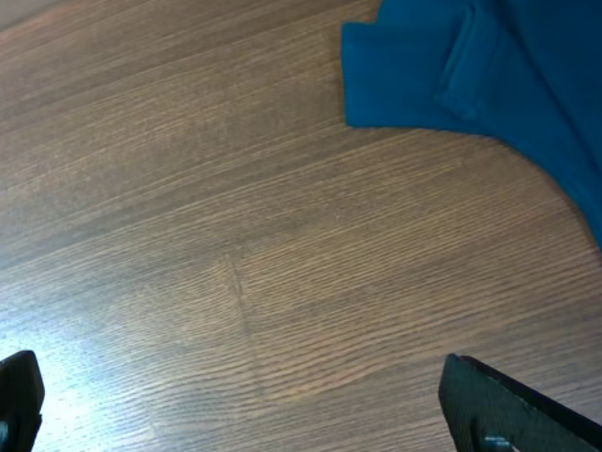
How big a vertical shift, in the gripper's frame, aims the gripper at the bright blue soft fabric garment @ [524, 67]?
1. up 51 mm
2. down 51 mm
1

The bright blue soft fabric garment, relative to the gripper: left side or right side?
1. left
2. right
2

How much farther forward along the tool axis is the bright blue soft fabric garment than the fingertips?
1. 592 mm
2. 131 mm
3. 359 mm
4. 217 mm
4

